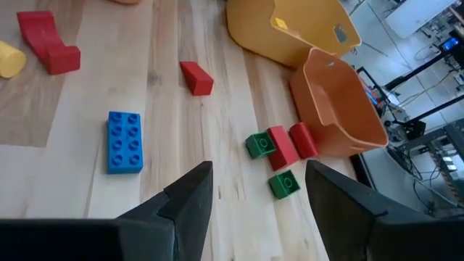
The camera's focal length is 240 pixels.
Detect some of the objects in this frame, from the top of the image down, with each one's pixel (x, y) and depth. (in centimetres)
1. red curved block: [38, 28]; 25.2 cm
2. yellow plastic bin: [284, 32]; 42.7 cm
3. yellow cylinder block: [12, 60]; 21.9 cm
4. red curved block: [199, 82]; 33.4 cm
5. orange plastic bin: [328, 95]; 53.9 cm
6. red rectangular block: [299, 133]; 39.9 cm
7. green toy brick: [260, 145]; 33.7 cm
8. blue toy brick: [125, 154]; 23.5 cm
9. red rectangular block: [285, 154]; 34.2 cm
10. green toy brick: [282, 185]; 31.9 cm

